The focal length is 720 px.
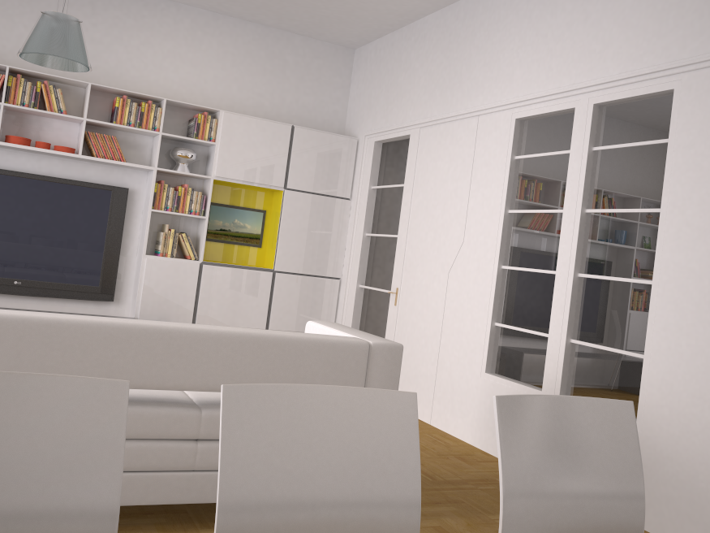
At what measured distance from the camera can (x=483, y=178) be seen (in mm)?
5464

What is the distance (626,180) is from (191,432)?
2872mm

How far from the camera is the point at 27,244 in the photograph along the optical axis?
634cm

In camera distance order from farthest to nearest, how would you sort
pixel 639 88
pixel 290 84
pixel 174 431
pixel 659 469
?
pixel 290 84 > pixel 639 88 > pixel 659 469 > pixel 174 431

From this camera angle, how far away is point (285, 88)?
24.5 feet

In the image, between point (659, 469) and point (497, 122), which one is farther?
point (497, 122)

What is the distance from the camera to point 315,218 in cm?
731

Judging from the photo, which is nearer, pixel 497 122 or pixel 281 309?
pixel 497 122

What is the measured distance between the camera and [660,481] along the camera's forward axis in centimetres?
382

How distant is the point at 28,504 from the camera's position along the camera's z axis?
1.30m

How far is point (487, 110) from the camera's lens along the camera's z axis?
18.0 feet

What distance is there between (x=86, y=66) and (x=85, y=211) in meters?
2.18

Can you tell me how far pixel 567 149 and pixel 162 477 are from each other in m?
3.25

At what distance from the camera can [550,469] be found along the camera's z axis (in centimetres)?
186

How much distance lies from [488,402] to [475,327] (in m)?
0.56

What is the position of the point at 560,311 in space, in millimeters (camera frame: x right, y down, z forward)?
(1296, 283, 4589)

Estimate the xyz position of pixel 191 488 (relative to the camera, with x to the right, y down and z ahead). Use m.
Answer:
(-0.68, 0.92, 3.02)

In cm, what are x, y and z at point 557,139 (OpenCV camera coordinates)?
(136, -86, 484)

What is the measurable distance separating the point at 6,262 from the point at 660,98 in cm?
535

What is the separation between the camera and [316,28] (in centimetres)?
724

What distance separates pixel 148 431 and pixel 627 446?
1844 mm

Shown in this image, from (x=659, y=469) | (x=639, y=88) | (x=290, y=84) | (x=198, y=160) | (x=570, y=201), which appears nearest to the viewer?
(x=659, y=469)
